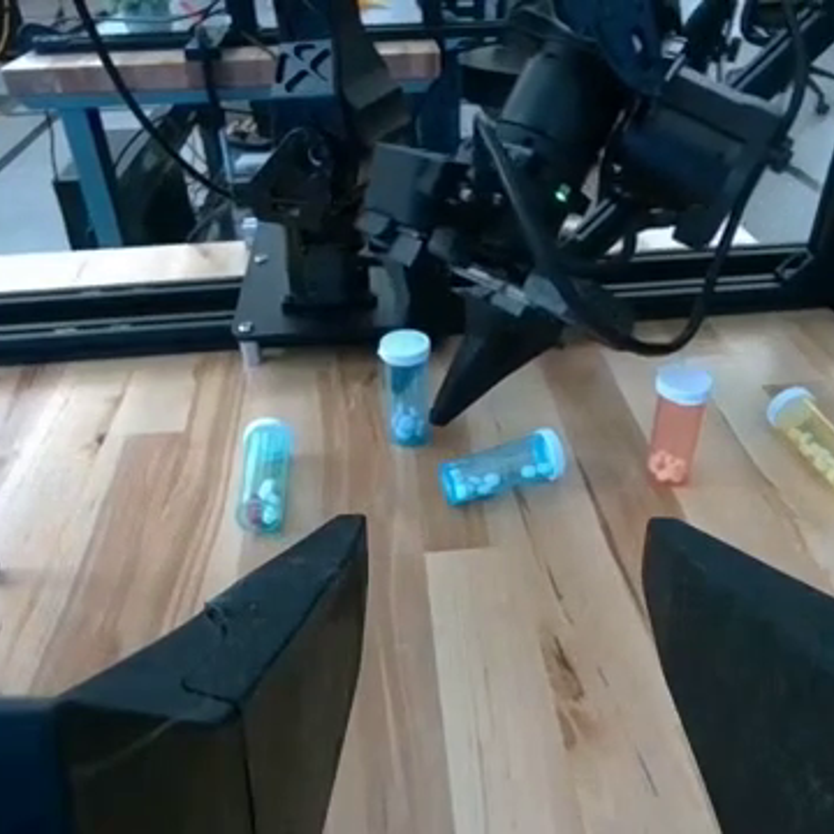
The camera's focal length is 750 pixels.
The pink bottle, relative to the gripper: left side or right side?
right
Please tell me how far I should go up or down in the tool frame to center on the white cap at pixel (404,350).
down by 43mm
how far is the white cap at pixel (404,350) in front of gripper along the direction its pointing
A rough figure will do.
about 284mm
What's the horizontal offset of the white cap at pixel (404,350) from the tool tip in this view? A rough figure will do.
left by 36mm
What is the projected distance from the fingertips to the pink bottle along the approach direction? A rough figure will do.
about 248mm
